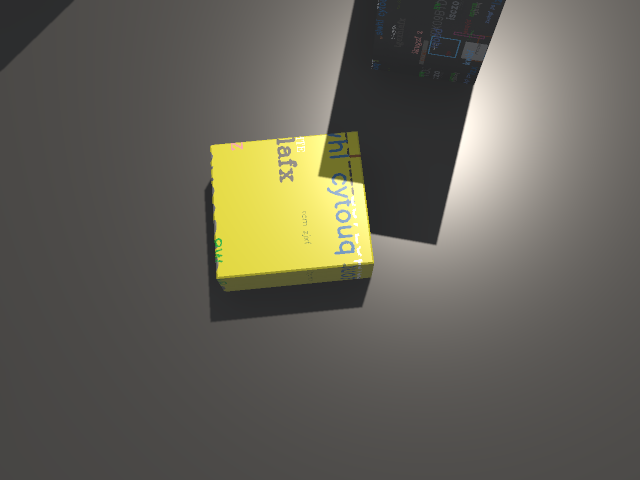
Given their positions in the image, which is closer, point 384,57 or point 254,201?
point 254,201

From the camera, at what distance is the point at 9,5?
0.41 meters

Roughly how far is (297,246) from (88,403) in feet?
0.42

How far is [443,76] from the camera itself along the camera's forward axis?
1.266 feet

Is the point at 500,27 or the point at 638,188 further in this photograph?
the point at 500,27

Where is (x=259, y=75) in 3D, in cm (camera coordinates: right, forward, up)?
(-3.5, 39.3, 9.4)

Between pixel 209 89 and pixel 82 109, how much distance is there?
0.238ft

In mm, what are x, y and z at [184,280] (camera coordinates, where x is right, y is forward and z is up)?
(-71, 356, -21)

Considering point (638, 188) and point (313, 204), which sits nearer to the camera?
point (313, 204)

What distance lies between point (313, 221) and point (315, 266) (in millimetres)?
23

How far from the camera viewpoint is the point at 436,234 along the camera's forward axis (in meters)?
0.36

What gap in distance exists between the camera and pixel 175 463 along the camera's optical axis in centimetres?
32.8

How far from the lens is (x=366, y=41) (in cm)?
39.9

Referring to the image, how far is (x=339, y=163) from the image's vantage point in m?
0.34

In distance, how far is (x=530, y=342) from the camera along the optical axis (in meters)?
0.34

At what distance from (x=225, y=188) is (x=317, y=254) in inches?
2.27

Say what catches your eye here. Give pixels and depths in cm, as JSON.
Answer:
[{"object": "box", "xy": [290, 212], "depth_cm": 33.8}]

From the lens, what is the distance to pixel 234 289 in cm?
35.1
